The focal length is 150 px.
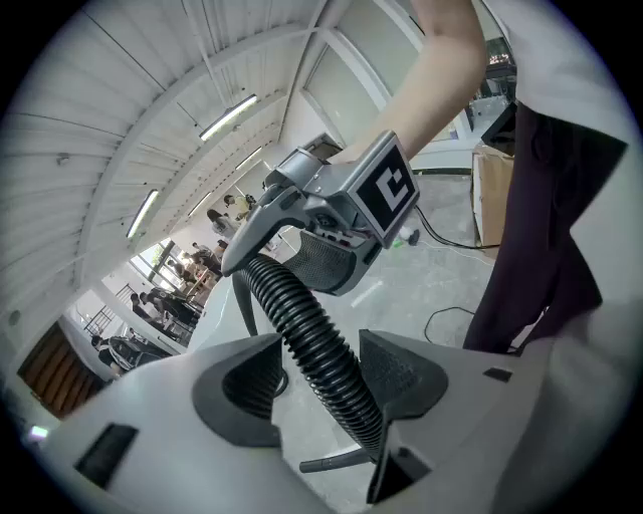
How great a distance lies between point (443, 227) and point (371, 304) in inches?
36.95

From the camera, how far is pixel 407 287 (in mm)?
998

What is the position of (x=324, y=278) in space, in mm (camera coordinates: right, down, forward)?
(3, 18, 143)

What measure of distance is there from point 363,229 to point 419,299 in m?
1.03

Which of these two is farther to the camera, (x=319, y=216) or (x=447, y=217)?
(x=447, y=217)

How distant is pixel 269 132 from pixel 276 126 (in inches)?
12.01

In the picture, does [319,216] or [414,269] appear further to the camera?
[414,269]

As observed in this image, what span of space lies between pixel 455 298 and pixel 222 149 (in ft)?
17.31

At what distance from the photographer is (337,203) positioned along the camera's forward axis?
0.09 metres

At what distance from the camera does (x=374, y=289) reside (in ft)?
3.82

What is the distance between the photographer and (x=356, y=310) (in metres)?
1.13

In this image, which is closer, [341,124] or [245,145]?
[341,124]

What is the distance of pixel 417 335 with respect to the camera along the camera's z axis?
29.30 inches

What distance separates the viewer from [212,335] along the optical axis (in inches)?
41.84

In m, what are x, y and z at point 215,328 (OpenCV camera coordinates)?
(-0.884, 0.586, 1.072)

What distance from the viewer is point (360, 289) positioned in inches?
49.31

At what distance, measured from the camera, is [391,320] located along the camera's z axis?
0.91 metres

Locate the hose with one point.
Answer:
(301, 320)
